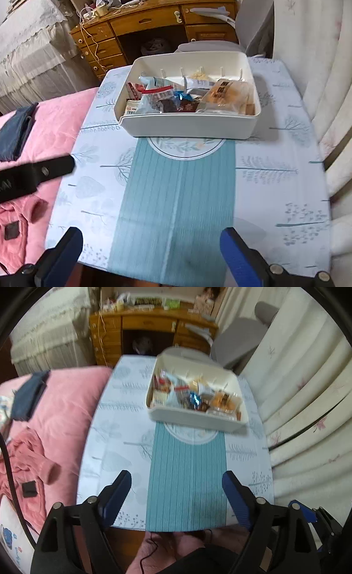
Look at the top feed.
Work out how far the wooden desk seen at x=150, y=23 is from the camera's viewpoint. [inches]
43.1 inches.

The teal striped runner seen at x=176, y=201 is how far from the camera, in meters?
0.361 meters.

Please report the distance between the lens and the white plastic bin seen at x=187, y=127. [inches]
15.6 inches.

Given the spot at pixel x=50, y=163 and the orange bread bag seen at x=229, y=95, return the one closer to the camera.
The spot at pixel x=50, y=163.

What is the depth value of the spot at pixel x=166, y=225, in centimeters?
33.7 centimeters.

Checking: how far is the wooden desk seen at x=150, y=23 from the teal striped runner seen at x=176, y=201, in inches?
47.0 inches.

